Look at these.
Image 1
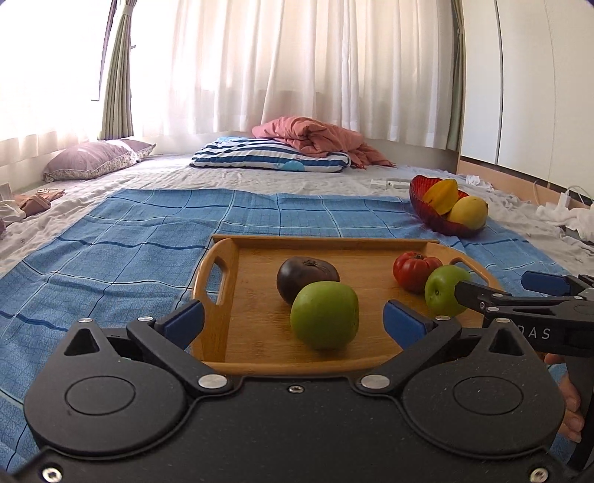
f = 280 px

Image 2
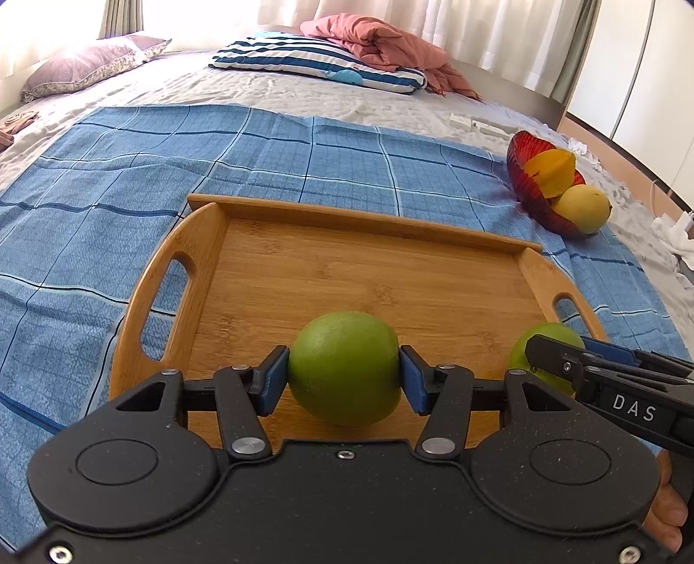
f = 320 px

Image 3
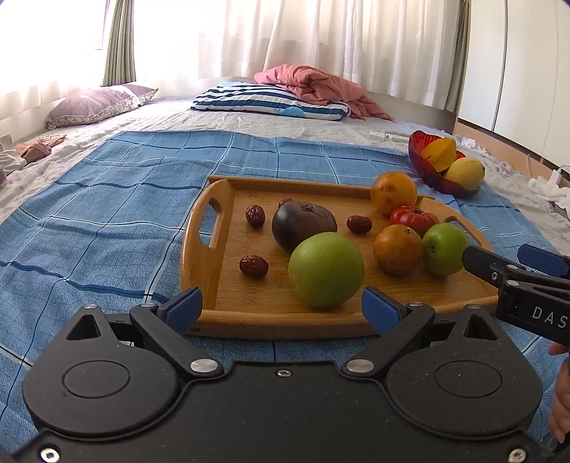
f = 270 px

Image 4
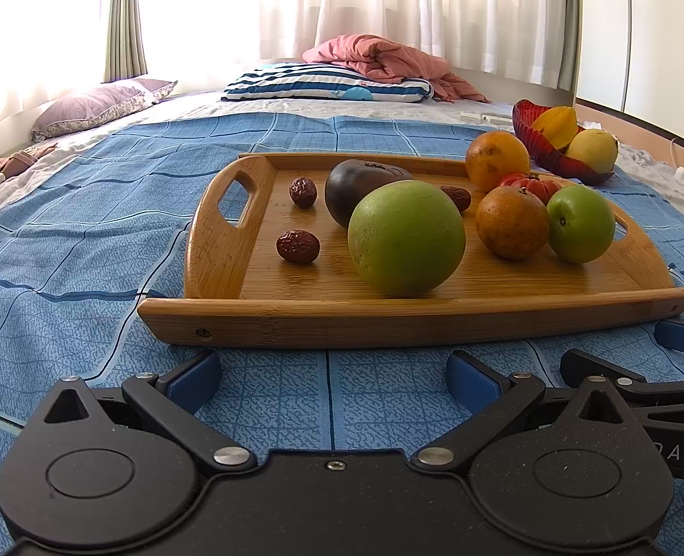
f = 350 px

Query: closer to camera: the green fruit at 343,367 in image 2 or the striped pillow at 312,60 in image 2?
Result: the green fruit
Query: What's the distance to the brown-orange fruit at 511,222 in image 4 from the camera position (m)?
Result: approx. 0.202 m
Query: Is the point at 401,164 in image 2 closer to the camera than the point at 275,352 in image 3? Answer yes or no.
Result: no
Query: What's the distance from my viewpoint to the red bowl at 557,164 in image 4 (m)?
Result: approx. 0.455 m
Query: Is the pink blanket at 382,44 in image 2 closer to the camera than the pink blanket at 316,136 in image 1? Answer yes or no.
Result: yes
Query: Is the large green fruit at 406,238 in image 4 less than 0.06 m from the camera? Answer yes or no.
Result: no
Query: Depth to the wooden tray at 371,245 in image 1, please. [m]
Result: approx. 0.430 m
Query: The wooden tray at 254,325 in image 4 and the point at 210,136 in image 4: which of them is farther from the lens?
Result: the point at 210,136 in image 4
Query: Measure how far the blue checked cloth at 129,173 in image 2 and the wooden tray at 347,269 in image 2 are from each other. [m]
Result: approx. 0.275 m
